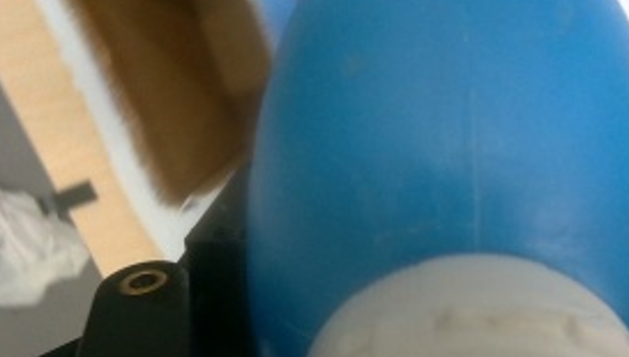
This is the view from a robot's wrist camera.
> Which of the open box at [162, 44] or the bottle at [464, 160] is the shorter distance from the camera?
The bottle.
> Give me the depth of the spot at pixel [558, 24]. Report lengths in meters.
About 0.068 m.
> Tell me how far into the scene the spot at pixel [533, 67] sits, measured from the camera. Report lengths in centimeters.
About 6.6 cm.
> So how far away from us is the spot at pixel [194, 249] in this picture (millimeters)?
About 82 mm.
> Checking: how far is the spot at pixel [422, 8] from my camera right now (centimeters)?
About 7.0 cm.
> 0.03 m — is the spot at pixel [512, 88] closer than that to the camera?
No.
